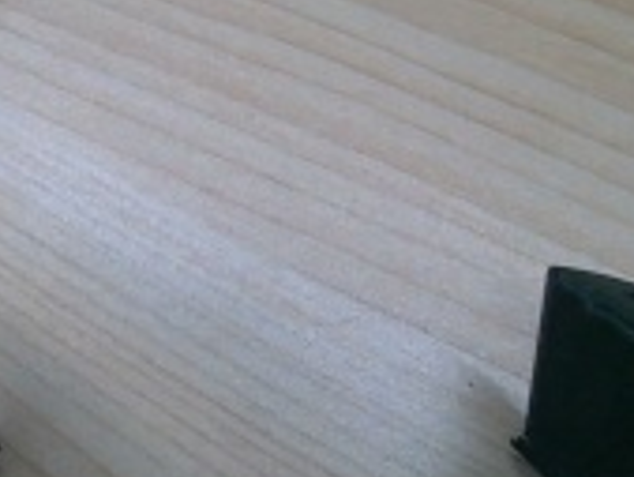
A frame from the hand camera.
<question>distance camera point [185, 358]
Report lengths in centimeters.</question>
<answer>Roughly 12.5 centimeters.</answer>
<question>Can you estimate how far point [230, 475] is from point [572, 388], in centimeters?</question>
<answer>About 5.1 centimeters.</answer>
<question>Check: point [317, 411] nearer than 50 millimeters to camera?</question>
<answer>Nope.</answer>
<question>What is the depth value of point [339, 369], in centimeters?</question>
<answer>I'd estimate 12.8 centimeters.</answer>
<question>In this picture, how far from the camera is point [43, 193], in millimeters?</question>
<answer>Roughly 135 millimeters.</answer>
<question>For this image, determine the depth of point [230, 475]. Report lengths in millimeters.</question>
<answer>Maybe 118 millimeters.</answer>
